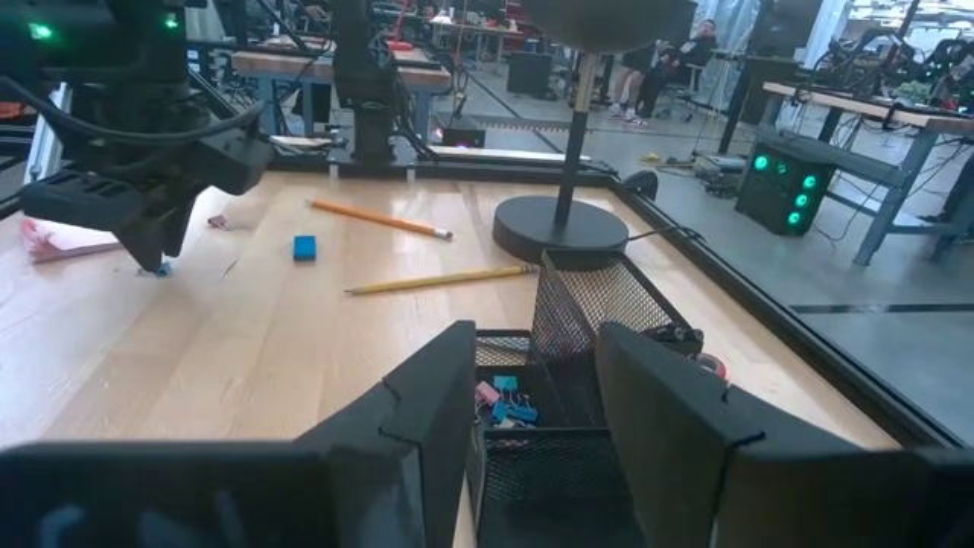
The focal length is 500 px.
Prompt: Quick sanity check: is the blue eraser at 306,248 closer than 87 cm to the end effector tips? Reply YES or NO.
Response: YES.

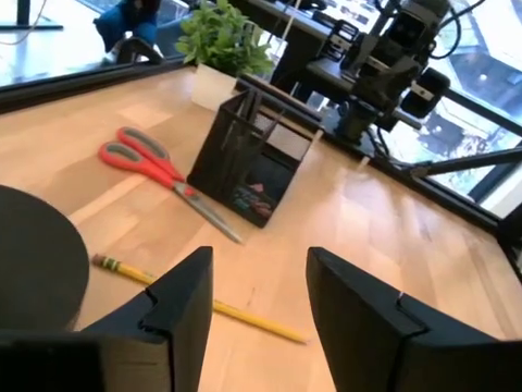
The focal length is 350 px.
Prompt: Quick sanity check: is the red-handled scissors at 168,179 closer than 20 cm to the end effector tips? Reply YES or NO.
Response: NO.

